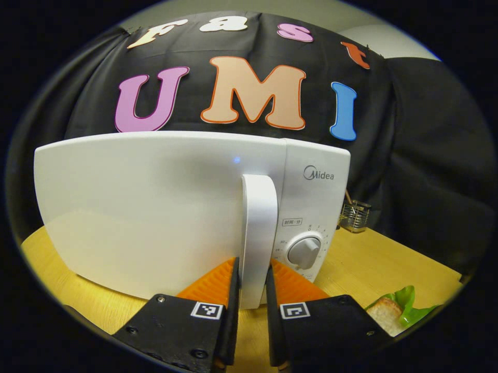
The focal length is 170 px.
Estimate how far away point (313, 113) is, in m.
0.507
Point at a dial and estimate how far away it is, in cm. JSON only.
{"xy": [304, 252], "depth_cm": 14.1}
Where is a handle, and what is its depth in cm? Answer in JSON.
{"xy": [259, 228], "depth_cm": 10.2}
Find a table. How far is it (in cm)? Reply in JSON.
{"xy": [367, 263], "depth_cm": 27.6}
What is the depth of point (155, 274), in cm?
13.0
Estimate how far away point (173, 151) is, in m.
0.107
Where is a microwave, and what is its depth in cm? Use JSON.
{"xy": [159, 207], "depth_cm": 11.5}
